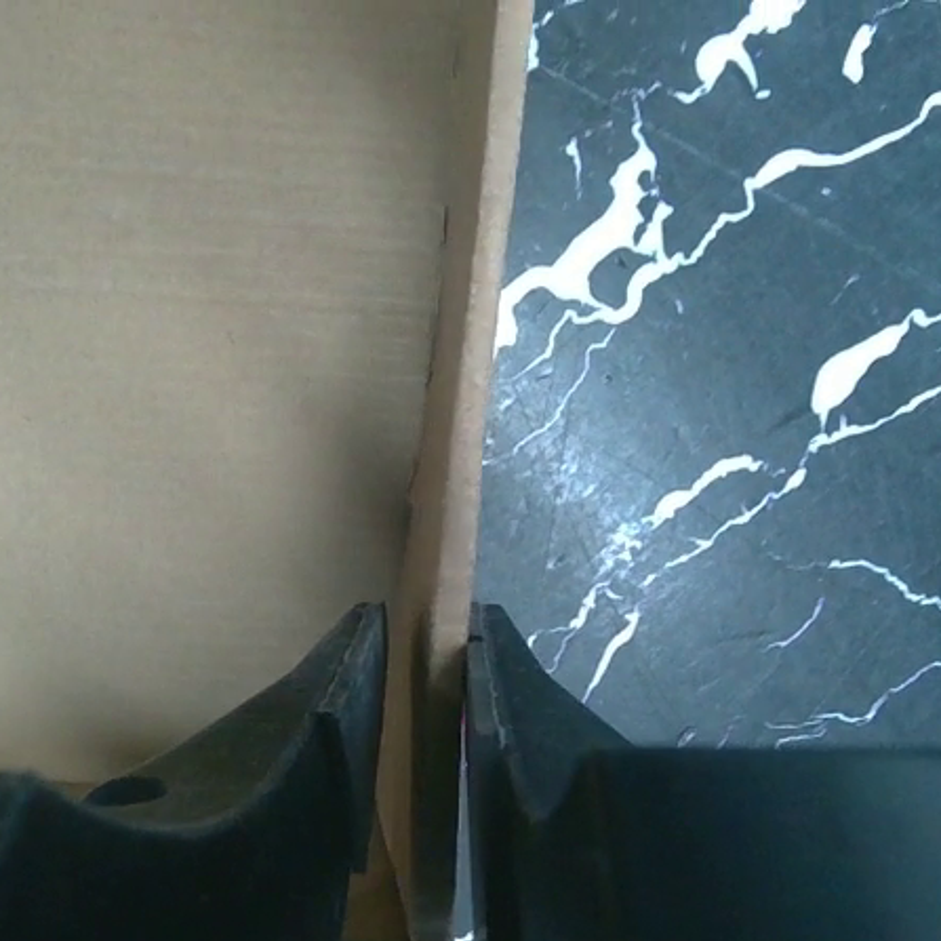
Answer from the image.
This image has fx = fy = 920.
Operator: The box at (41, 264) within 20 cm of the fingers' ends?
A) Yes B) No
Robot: A
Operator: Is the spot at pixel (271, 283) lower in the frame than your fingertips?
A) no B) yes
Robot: A
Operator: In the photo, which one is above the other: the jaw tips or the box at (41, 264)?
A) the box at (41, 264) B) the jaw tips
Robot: A
